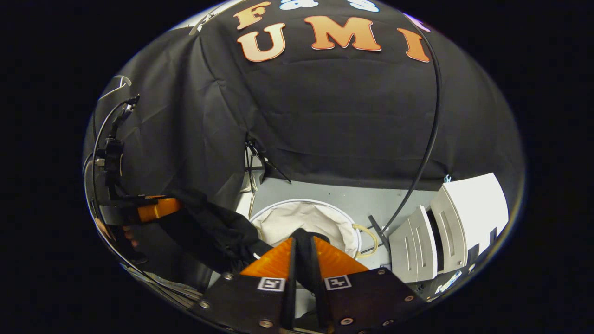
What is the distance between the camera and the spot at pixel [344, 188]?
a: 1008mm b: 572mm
a
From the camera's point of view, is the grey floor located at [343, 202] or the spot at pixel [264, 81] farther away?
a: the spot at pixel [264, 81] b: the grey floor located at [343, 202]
b
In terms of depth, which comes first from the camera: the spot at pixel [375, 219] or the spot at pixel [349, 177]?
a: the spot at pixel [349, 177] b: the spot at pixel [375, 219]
b
